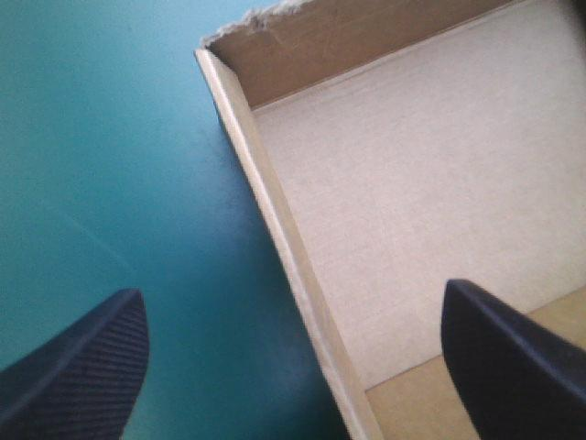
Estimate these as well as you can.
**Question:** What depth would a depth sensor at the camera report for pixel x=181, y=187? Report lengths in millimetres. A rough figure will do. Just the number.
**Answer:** 262

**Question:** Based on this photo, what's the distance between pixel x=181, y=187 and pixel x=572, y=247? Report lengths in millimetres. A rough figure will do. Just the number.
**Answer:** 232

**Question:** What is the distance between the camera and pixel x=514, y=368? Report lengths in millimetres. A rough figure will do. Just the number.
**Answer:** 86

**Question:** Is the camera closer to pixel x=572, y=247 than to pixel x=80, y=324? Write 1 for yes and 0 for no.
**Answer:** 0

